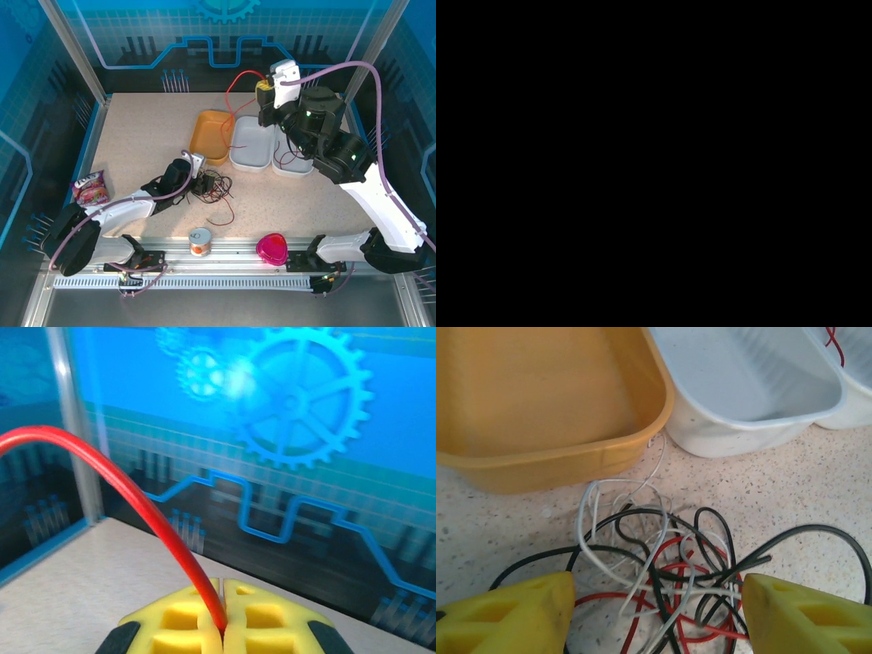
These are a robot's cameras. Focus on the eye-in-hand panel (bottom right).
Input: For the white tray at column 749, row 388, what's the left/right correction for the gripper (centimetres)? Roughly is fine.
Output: The side-to-side move that centers the gripper on the white tray at column 749, row 388 is 10cm to the right.
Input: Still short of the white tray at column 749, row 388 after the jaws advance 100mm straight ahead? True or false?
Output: True.
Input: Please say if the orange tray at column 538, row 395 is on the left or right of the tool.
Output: Relative to my fingers, the orange tray at column 538, row 395 is on my left.
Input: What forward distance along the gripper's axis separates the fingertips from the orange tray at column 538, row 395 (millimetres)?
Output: Depth-wise, along the approach, the orange tray at column 538, row 395 lies in front of the fingers by 177mm.
